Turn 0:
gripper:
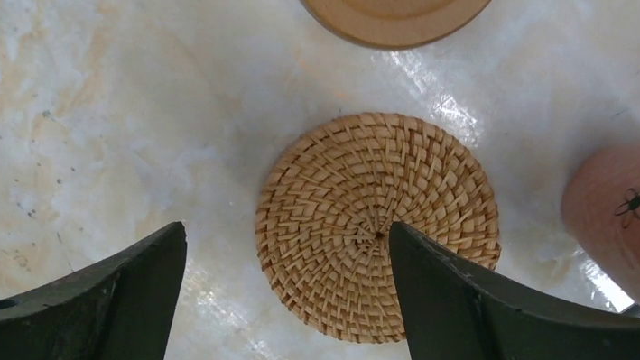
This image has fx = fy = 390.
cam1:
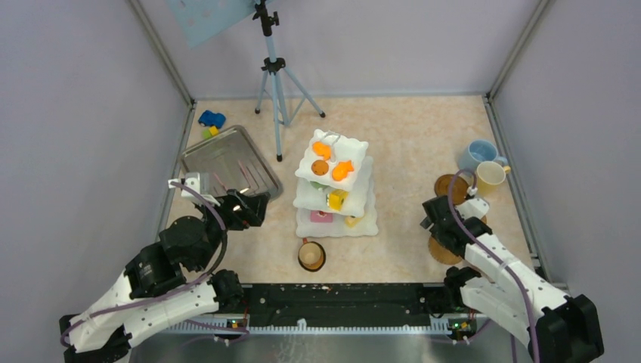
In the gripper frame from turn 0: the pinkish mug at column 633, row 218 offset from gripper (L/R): right by 10 centimetres
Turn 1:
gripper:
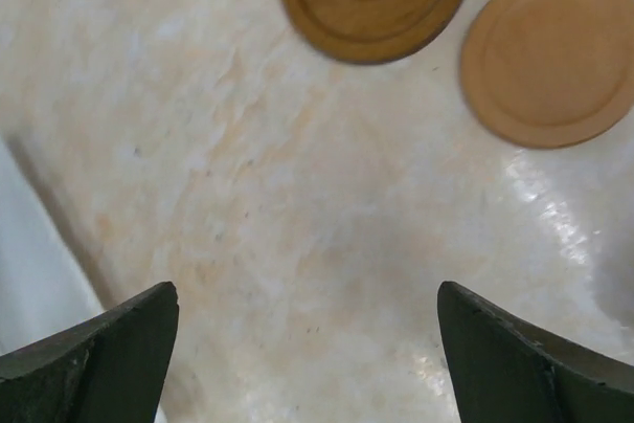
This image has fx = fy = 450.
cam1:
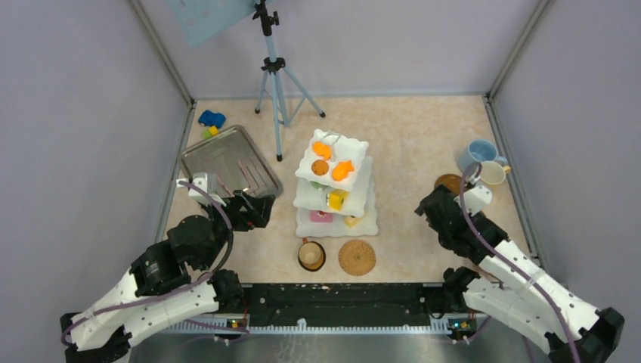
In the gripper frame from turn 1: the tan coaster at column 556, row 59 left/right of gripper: right
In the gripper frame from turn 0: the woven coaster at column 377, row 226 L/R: right
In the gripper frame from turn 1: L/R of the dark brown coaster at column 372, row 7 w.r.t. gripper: right
